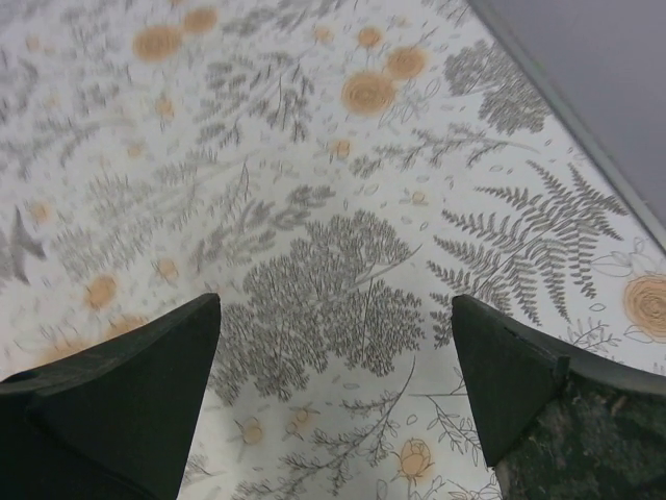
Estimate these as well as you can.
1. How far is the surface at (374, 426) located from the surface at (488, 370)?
138mm
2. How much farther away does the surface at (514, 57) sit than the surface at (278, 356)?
65mm
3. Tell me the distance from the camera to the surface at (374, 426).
233mm
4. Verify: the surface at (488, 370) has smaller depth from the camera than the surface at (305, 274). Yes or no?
yes
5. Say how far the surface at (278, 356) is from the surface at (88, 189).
186mm
